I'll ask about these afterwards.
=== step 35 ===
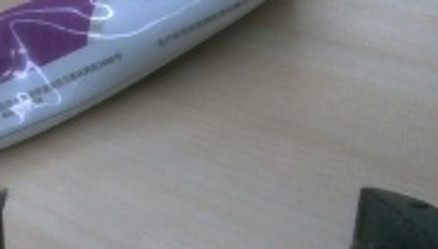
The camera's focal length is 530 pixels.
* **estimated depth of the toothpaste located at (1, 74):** 14.9 centimetres
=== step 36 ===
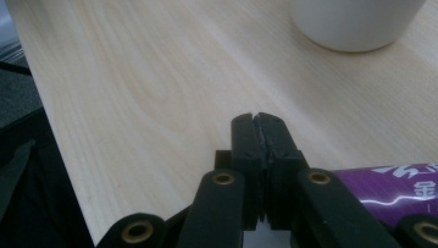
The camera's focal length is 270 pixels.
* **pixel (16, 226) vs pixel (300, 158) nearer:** Pixel (300, 158)
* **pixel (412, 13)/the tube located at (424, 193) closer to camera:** The tube located at (424, 193)
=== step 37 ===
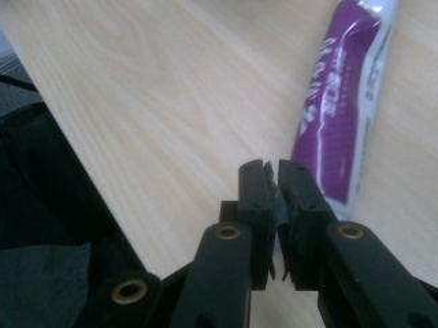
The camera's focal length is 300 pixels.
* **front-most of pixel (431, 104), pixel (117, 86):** Pixel (431, 104)
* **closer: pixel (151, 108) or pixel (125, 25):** Pixel (151, 108)
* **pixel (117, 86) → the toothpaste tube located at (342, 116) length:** 13.4 centimetres
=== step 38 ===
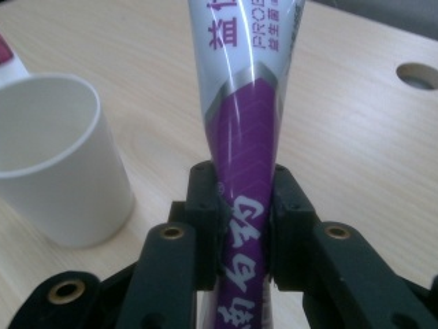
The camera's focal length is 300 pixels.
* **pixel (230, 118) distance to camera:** 8.1 centimetres
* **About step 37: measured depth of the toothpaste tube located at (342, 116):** 13.1 centimetres
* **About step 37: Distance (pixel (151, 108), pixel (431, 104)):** 15.3 centimetres
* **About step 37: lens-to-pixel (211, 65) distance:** 18.2 centimetres
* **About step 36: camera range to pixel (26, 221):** 24.7 centimetres
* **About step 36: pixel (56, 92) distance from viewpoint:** 16.7 centimetres
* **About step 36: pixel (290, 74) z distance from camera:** 14.7 centimetres
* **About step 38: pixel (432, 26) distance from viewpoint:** 158.8 centimetres
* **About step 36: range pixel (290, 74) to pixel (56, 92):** 14.2 centimetres
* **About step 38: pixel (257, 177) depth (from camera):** 8.1 centimetres
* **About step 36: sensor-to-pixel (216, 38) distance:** 16.6 centimetres
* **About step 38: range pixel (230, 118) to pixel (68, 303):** 5.6 centimetres
